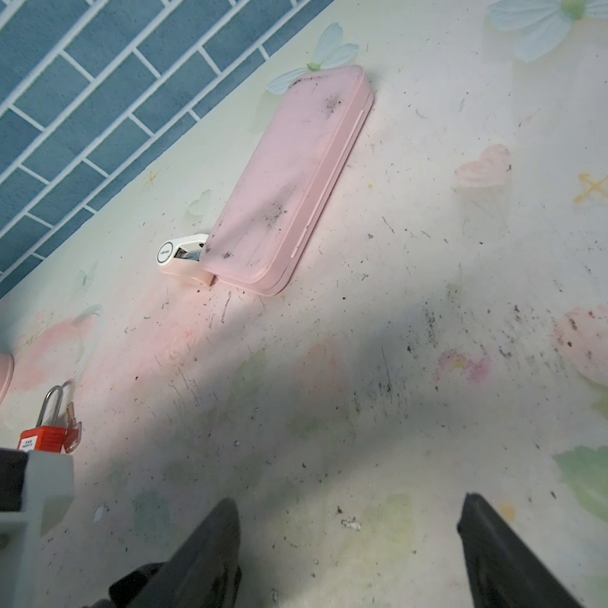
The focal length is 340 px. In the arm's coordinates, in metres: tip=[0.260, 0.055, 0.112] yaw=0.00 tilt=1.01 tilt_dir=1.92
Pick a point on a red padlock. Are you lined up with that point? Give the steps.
Red padlock: pixel (44, 438)
Going straight down, the gripper lands at: (436, 505)
Offset right in the picture ≈ -0.358 m
Offset up in the picture ≈ 0.052 m
Picture right, in the arm's axes = (cos(yaw), sin(yaw)) = (cos(0.00), sin(0.00)) = (1.000, 0.000)
Picture up, in the arm's axes = (-sin(yaw), cos(yaw)) = (0.000, 1.000)
Move = offset right * picture right + offset up * picture up = -0.358 * (1.000, 0.000) + 0.052 * (0.000, 1.000) = (-0.358, 0.052) m
Target = tip + move = (0.260, 0.055) + (-0.358, 0.052) = (-0.098, 0.107) m
Length of the move = sqrt((-0.358)^2 + 0.052^2) = 0.362 m
Lined up (within 0.02 m)? 0.362 >= 0.02, so no
